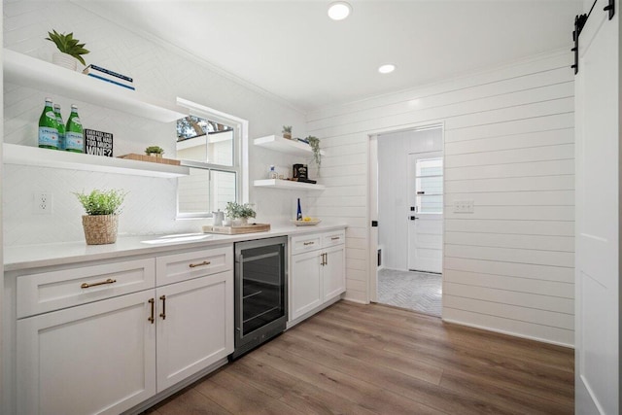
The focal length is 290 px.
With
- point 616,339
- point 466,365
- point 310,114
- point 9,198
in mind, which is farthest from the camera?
point 310,114

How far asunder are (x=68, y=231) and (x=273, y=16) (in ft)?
6.52

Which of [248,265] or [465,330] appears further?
[465,330]

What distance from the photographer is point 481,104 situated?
284 centimetres

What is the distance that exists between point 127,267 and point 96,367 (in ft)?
1.60

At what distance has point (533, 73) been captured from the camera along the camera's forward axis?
2600 millimetres

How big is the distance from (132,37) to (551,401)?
12.3 feet

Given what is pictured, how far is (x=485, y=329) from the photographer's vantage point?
2795 millimetres

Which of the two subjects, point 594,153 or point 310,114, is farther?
point 310,114

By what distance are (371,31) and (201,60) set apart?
152 centimetres

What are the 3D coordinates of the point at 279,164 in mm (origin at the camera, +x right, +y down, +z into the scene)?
(-398, -538, 3600)

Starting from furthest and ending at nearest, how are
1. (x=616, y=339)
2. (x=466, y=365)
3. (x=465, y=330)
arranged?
(x=465, y=330) → (x=466, y=365) → (x=616, y=339)

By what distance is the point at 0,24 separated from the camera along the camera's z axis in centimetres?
106

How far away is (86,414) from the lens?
1371 millimetres

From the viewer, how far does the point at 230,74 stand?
9.46ft

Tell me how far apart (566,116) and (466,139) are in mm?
763

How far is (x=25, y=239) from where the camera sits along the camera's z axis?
5.36ft

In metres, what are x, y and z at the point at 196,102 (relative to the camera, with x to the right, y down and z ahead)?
(-1.04, -0.95, 2.60)

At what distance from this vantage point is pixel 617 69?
1.05m

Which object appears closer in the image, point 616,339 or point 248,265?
point 616,339

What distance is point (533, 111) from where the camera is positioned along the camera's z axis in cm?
260

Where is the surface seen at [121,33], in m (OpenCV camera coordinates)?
(-1.37, -1.26, 2.07)

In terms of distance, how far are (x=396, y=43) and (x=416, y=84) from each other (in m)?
0.90
